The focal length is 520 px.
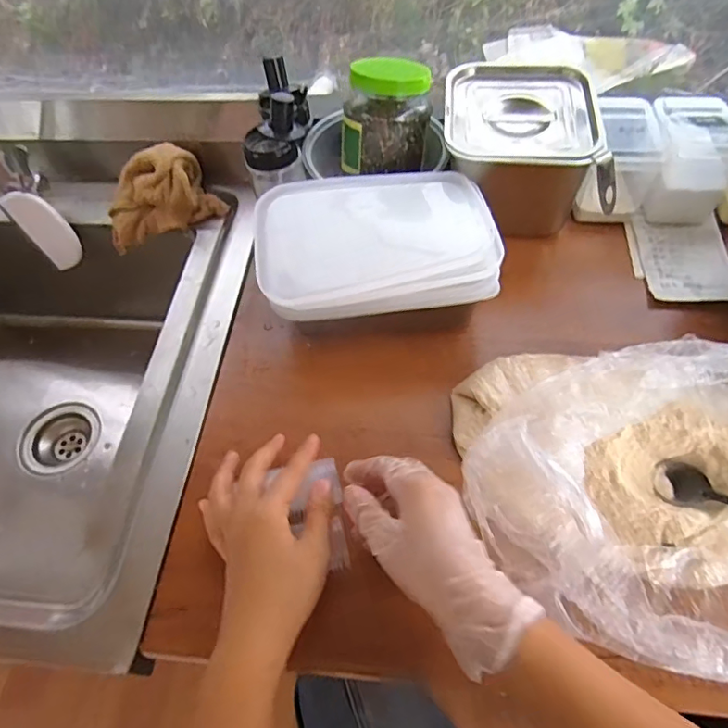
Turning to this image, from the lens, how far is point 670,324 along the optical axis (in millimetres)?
538

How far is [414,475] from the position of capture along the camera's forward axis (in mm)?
362

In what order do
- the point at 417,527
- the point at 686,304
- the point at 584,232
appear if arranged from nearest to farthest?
1. the point at 417,527
2. the point at 686,304
3. the point at 584,232

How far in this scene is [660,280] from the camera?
1.870ft

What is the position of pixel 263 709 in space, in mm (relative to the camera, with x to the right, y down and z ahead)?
(-59, 201, 306)

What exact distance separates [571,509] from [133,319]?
2.648 feet

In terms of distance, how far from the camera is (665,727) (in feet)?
0.863

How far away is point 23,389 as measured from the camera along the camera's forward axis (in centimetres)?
88.7

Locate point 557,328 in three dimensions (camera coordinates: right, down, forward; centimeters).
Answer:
(20.5, -3.8, 55.7)

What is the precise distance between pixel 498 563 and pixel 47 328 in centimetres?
79.9

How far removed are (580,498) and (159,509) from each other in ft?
1.108

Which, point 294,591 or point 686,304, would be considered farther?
point 686,304

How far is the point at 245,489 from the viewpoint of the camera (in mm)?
399

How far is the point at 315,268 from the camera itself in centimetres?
49.3

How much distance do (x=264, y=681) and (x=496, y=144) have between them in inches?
20.86

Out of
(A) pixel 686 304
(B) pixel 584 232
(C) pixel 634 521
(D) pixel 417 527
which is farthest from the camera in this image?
(B) pixel 584 232

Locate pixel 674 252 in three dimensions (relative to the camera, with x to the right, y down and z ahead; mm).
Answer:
(352, -127, 594)

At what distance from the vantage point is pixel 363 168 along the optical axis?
1.959 ft

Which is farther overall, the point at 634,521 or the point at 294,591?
the point at 634,521

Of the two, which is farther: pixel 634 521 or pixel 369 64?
pixel 369 64

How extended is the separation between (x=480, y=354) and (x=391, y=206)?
0.175m

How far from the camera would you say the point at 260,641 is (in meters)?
0.320

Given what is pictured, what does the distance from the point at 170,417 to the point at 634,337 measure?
46.4 cm
